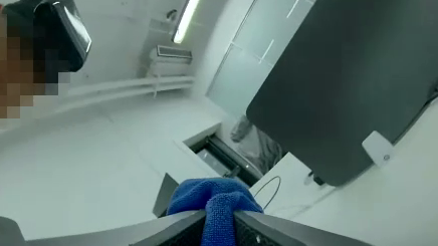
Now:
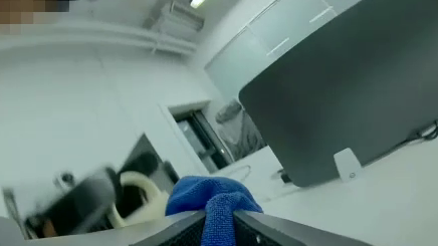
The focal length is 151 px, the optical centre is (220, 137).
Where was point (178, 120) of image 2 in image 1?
[196, 151]
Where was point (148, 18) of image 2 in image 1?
[140, 67]
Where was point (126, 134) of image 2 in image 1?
[151, 177]
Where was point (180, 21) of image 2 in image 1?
[170, 60]
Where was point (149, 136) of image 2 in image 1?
[171, 173]
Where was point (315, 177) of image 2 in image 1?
[347, 172]
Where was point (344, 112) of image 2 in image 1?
[353, 97]
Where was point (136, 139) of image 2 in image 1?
[161, 179]
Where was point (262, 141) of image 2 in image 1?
[282, 148]
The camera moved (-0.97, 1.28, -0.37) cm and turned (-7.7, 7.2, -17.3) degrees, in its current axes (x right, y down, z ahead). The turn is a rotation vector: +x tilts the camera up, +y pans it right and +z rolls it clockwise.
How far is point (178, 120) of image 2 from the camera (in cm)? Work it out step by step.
Match in image 1: (196, 151)
Lens distortion: small
Corrected for the turn = (196, 151) rotated by (7.7, -7.2, 17.3) degrees = (176, 120)
Parallax in x = 176 - 178 = -2 px, too small to triangulate
Depth ≈ 257.4 cm
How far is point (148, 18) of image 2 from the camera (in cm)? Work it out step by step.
Match in image 1: (140, 67)
Lens distortion: too large to triangulate
Depth ≈ 215.0 cm
